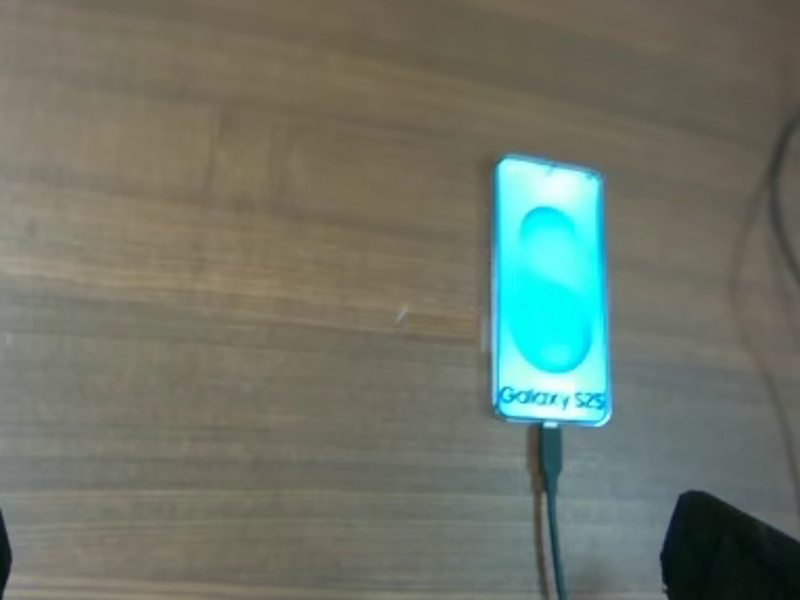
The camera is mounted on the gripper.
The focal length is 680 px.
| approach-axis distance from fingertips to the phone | 273 millimetres |
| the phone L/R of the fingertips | right |
